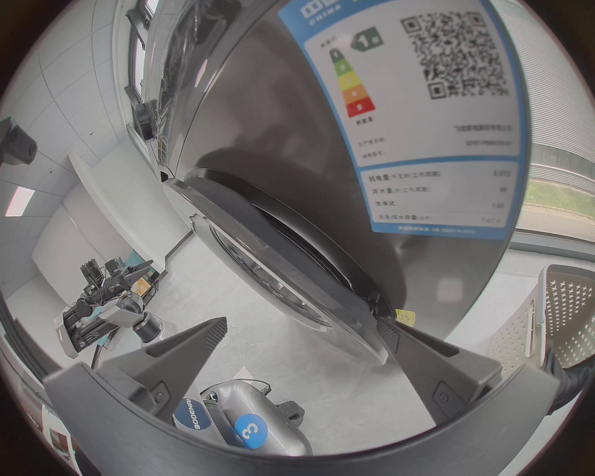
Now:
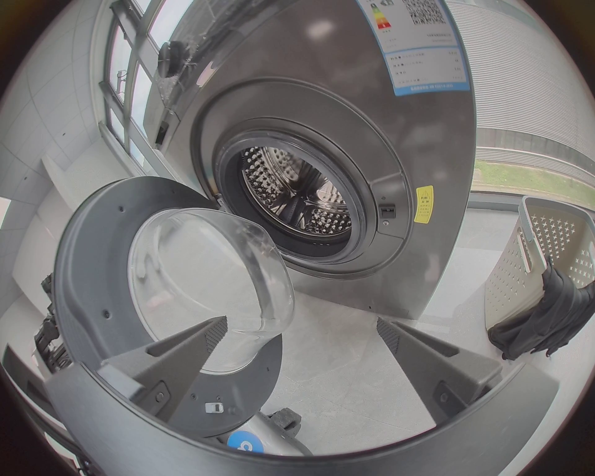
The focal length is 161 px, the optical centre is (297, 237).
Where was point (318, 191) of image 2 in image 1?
hidden
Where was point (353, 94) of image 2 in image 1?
[317, 217]
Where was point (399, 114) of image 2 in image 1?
[377, 251]
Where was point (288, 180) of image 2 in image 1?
hidden
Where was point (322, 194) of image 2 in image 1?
hidden
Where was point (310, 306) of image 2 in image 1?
[310, 336]
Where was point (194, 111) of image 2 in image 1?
[181, 176]
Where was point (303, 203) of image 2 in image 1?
hidden
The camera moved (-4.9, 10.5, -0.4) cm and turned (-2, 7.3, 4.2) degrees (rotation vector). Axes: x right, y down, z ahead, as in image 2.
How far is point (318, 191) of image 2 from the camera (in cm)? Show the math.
Match in image 1: hidden, so can't triangulate
Depth ≈ 58.6 cm
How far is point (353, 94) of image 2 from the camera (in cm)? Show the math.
Match in image 1: (317, 217)
Lens distortion: too large to triangulate
Depth ≈ 10.5 cm
